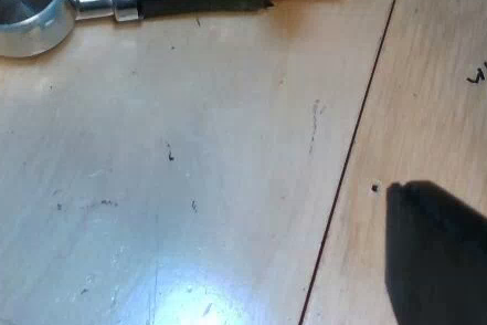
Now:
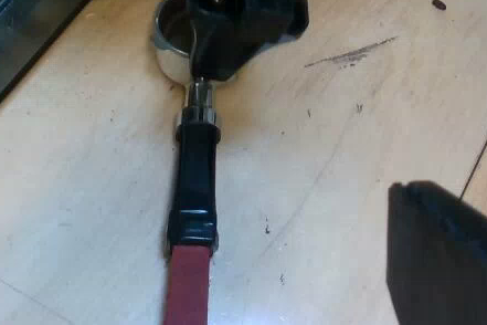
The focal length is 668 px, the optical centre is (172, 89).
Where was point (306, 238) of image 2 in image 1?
[213, 157]
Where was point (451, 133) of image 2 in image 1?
[349, 18]
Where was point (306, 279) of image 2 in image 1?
[220, 201]
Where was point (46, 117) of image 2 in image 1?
out of view
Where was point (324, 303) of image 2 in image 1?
[242, 223]
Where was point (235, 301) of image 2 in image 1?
[146, 240]
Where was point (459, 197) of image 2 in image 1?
[367, 83]
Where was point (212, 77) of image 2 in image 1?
moved
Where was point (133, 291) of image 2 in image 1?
[27, 254]
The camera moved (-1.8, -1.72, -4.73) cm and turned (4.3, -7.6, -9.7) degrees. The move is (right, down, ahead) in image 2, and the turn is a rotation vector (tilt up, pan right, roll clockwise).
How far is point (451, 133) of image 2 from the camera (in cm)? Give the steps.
In image 1: (349, 18)
Lens distortion: small
With the camera's turn undone = (349, 18) rotated by (-4.3, 7.6, 9.7) degrees = (452, 106)
Shift in y = 106 - 133 = -27 px
Pixels from centre = 106 - 89 = 17 px
Depth = (focal length * move down - pixels from centre * move ahead) / shift = (668 * (-1.72) - 17 * (-4.73)) / (-27) = (-1148.96 - (-80.41)) / (-27) = -1068.55 / (-27) = 39.6 cm
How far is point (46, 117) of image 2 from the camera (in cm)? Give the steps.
In image 1: out of view, so can't triangulate
Depth: about 40.3 cm
